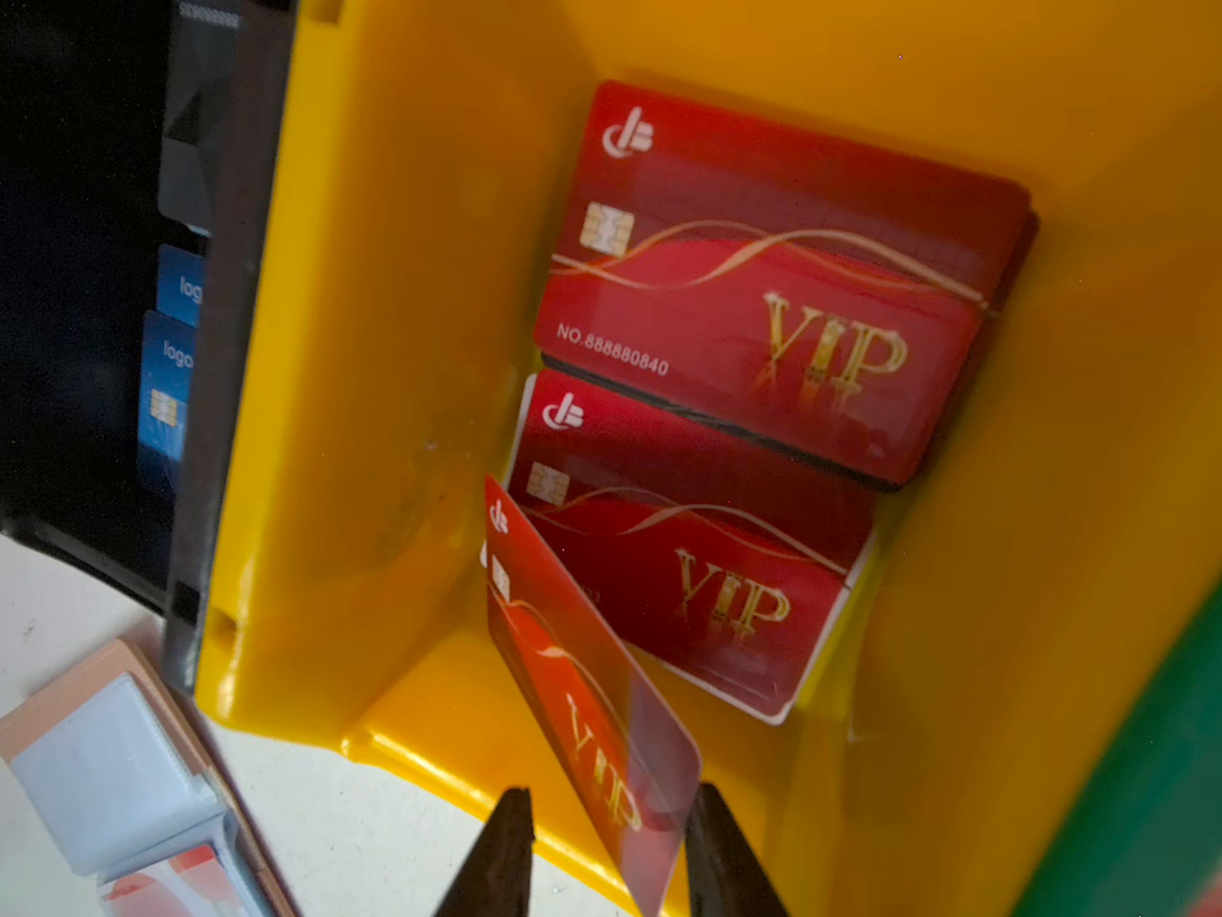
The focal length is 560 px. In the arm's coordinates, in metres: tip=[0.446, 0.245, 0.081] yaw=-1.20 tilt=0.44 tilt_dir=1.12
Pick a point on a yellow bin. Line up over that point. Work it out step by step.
Yellow bin: at (379, 346)
Where the gripper would land: (666, 675)
Error right in the picture: about -0.038 m
Error up in the picture: about 0.073 m
Picture right, in the arm's axes = (cos(yaw), sin(yaw)) = (cos(-1.20), sin(-1.20)) = (0.362, -0.932)
Picture up, in the arm's axes = (-sin(yaw), cos(yaw)) = (0.932, 0.362)
Move = error right * picture right + error up * picture up = -0.038 * (0.362, -0.932) + 0.073 * (0.932, 0.362) = (0.054, 0.062) m
Target = tip + move = (0.446, 0.245) + (0.054, 0.062) = (0.500, 0.307) m
Distance to move = sqrt(0.054^2 + 0.062^2) = 0.082 m
Lined up before moving (within 0.02 m)? 0.082 >= 0.02, so no
